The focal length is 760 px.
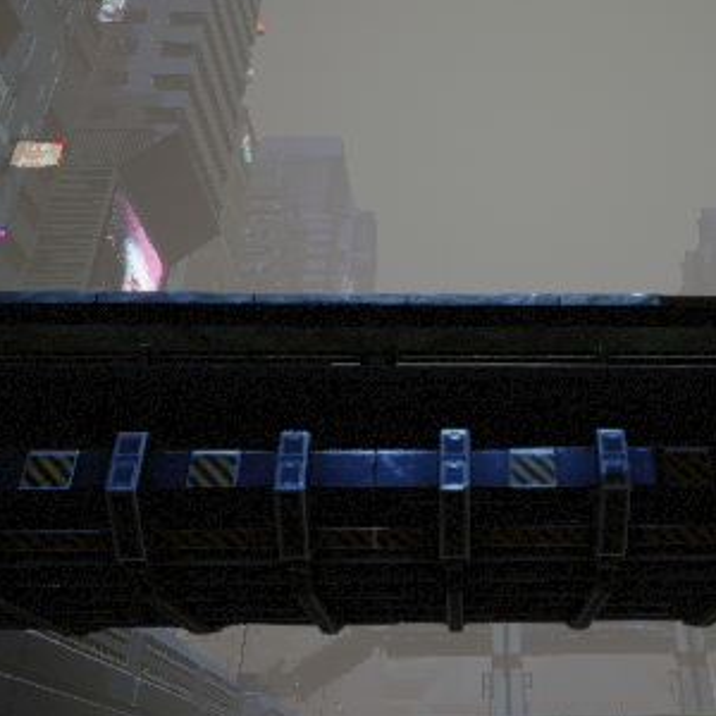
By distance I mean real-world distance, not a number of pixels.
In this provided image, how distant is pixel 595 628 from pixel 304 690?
23247mm

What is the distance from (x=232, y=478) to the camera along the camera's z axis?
21.5 ft

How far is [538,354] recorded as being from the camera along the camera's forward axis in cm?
698

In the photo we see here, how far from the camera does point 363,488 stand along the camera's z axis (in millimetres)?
6380

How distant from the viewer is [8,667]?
52.5 ft

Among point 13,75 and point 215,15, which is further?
point 215,15

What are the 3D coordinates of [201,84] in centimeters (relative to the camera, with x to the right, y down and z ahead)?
(-952, -1763, 5435)

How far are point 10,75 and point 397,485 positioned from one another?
41.1 meters

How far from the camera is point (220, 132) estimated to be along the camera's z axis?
2318 inches

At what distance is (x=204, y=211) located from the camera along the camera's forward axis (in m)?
55.1

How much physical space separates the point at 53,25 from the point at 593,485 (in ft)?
153

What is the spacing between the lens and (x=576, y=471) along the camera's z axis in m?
6.18

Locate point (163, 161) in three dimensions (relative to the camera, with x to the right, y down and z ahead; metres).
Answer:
(-11.12, -11.67, 50.36)

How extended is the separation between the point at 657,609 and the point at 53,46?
46.6 metres

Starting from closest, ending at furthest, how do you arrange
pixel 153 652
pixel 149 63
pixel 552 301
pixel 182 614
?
1. pixel 552 301
2. pixel 182 614
3. pixel 153 652
4. pixel 149 63

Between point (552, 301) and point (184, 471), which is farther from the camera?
point (184, 471)

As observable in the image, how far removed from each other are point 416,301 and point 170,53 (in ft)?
173

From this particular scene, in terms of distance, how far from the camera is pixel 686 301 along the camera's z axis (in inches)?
237

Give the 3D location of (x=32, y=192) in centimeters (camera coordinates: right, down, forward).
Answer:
(-1675, -859, 4562)

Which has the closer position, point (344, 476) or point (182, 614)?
point (344, 476)

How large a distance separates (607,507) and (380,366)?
2274mm

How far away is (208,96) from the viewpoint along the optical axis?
5643 centimetres

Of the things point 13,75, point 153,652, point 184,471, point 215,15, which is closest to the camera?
point 184,471
